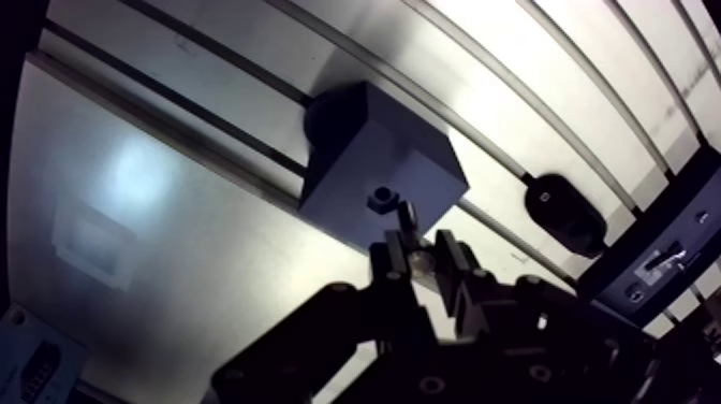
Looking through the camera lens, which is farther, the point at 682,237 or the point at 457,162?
the point at 682,237

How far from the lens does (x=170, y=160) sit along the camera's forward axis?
295mm

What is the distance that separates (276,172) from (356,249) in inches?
3.57

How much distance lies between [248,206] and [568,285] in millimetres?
323

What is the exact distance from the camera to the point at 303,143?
0.299 meters

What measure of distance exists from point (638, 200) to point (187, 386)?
575 millimetres

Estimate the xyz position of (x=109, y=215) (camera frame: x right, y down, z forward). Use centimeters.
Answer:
(-21.1, 0.8, 32.7)

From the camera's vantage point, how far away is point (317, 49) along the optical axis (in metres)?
0.260

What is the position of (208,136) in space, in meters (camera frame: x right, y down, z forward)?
(-0.104, -0.053, 0.299)

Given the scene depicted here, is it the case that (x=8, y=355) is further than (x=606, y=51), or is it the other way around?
(x=8, y=355)

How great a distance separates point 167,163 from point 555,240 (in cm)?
33.9

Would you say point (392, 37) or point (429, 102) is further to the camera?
point (429, 102)

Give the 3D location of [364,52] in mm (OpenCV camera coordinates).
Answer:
(13, -104, 265)

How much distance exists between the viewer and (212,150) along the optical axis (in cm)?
30.6

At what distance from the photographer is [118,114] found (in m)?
0.274

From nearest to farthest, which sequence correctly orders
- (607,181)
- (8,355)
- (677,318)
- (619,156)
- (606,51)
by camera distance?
(606,51)
(619,156)
(607,181)
(8,355)
(677,318)

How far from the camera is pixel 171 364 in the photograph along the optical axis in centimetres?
46.0

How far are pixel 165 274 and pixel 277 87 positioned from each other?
0.212 meters

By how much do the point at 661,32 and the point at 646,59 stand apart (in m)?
0.027

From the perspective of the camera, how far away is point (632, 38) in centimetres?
24.0

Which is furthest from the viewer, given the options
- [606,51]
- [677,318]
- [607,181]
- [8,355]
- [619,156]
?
[677,318]

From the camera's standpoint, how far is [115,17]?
24.2 cm

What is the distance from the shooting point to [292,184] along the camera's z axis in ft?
1.053
